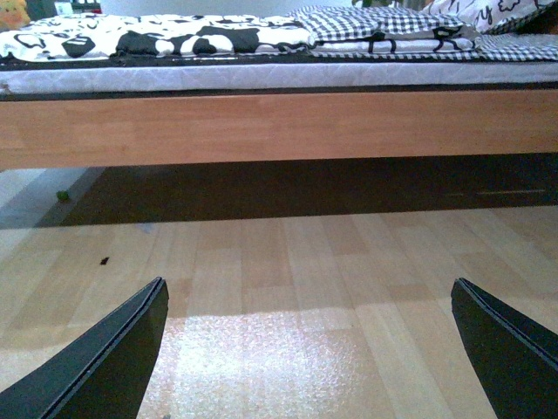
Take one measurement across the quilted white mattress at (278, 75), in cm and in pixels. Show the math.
Real size ≈ 5.6 cm
Edge pixels: (278, 64), (279, 88)
Size in pixels = √((279 − 278)² + (88 − 64)²) = 24 px
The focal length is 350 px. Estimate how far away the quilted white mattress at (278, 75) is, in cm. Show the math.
Depth = focal length × real size ÷ size in pixels = 350 × 5.6 ÷ 24 = 81.7 cm
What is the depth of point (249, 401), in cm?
62.4
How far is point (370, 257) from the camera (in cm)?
99.4
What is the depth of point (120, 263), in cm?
96.8
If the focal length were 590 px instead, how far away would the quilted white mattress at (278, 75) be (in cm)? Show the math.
Depth = focal length × real size ÷ size in pixels = 590 × 5.6 ÷ 24 = 137.7 cm
